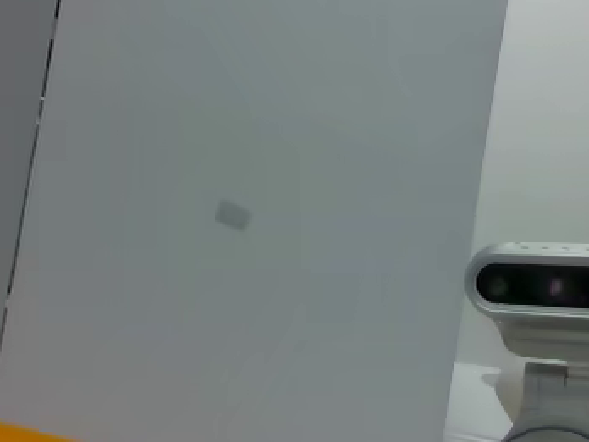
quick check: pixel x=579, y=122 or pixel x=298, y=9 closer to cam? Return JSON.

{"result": "pixel x=298, y=9"}

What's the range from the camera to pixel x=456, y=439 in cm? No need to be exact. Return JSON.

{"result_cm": 285}

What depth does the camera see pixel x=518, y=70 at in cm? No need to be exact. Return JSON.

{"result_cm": 279}

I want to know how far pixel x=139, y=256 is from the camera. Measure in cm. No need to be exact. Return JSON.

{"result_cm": 93}

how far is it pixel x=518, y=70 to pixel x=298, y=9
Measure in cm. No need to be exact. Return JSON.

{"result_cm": 197}

